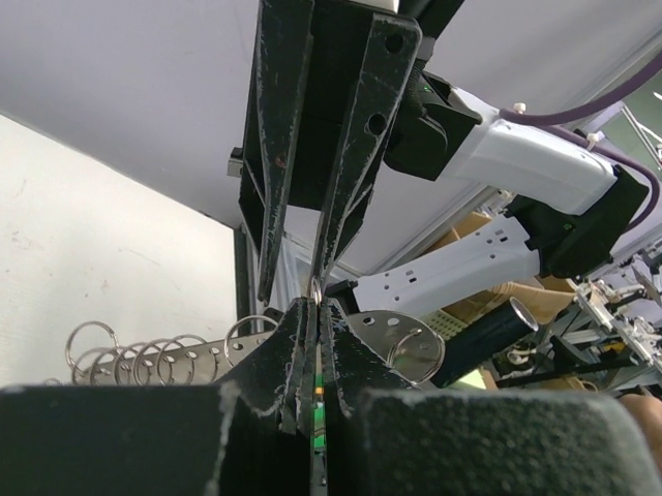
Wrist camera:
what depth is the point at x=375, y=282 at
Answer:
544 millimeters
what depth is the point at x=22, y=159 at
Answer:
507 millimeters
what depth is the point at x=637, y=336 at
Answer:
3506 millimeters
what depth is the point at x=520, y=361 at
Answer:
3299 millimeters
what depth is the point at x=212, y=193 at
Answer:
710 millimeters
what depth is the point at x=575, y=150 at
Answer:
410 millimeters
